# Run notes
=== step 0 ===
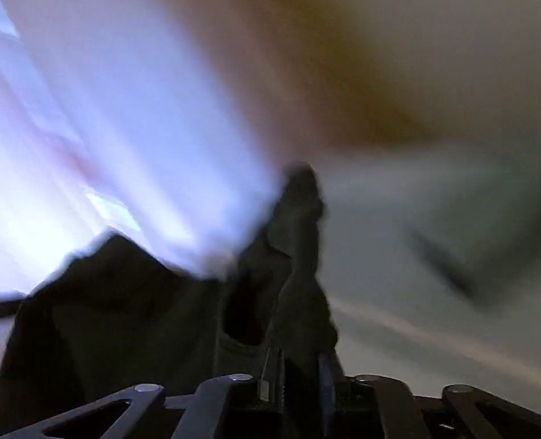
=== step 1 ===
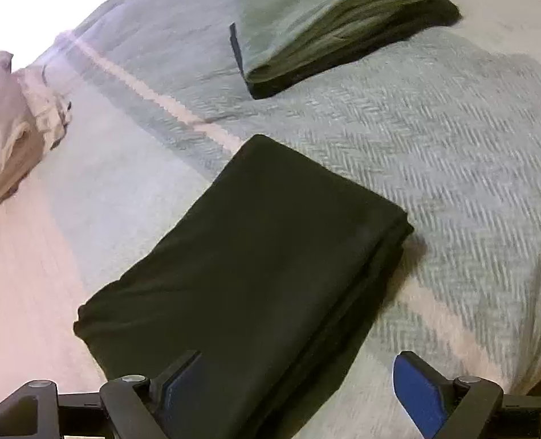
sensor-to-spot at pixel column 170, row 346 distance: 0.41 meters.
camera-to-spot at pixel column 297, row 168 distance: 0.45 meters.
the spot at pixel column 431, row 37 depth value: 0.52 meters.
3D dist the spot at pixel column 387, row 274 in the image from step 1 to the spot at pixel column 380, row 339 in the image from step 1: 0.06 meters.
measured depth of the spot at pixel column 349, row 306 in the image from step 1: 0.34 meters.
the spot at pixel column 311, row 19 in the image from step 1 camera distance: 0.53 meters.
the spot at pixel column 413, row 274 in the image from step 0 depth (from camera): 0.75 meters.
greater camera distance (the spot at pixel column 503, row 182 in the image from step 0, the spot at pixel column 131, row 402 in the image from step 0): The spot at pixel column 503, row 182 in the image from step 0.
